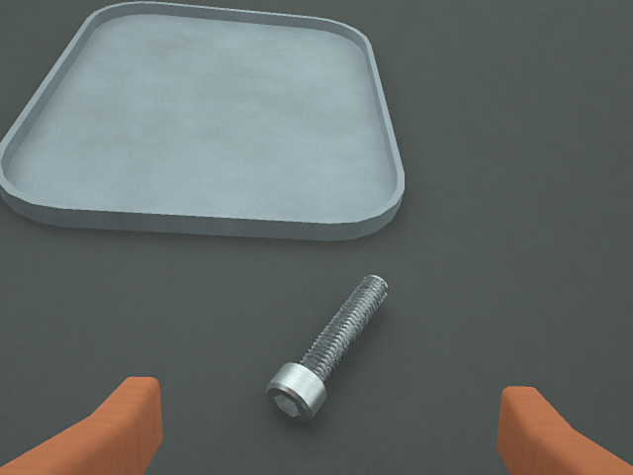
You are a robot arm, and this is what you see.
Prompt: Relative to my gripper, is the tray seen at x=208, y=128 on the left or the right?
Response: Left.

Prompt: Say whether pixel x=182, y=323 is left of the gripper. (Y/N)
Response: Y.

Prompt: Is my hand nearer to pixel x=360, y=427 or to pixel x=221, y=347?
Response: Pixel x=360, y=427.

Prompt: Vertical misalignment, gripper frame, to the tray seen at x=208, y=128: how much and which way in centimeters?
Response: 6.6 centimeters up.

Prompt: Report the distance the tray seen at x=208, y=128 lies ahead of the fingertips along the gripper's heading. Report lengths in centimeters.
Response: 18.6 centimeters.

Prompt: What's the remaining forward stroke to the bolt seen at x=324, y=355 in centimeters?
Response: 5.3 centimeters.

